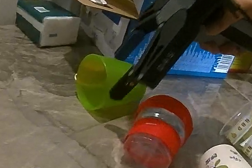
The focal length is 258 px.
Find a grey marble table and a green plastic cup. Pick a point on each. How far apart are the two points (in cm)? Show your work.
Grey marble table: at (8, 88), depth ~ 33.5 cm
Green plastic cup: at (106, 88), depth ~ 31.9 cm
Gap in the image plane ~ 14.3 cm
Depth gap = 33.5 - 31.9 = 1.6 cm
Total distance = sqrt(gap in the image plane**2 + depth gap**2) = sqrt(14.3**2 + 1.6**2) = 14.4 cm
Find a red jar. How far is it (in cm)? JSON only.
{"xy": [157, 133], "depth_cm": 25.5}
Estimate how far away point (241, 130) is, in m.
0.338
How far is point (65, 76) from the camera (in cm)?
40.4
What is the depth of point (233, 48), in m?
0.279
